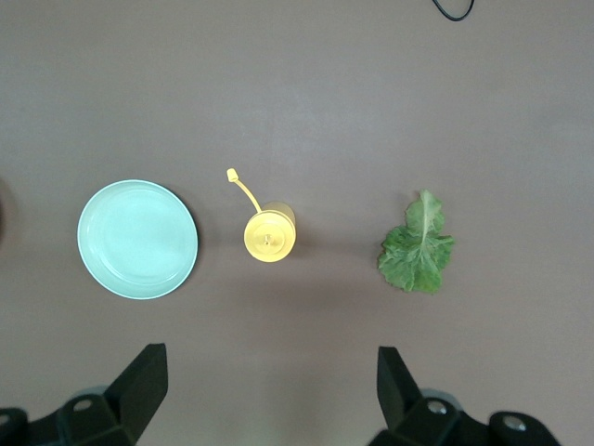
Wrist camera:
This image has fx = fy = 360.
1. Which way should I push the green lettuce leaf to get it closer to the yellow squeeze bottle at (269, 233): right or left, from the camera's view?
left
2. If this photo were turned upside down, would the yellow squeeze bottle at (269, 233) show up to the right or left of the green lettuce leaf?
right
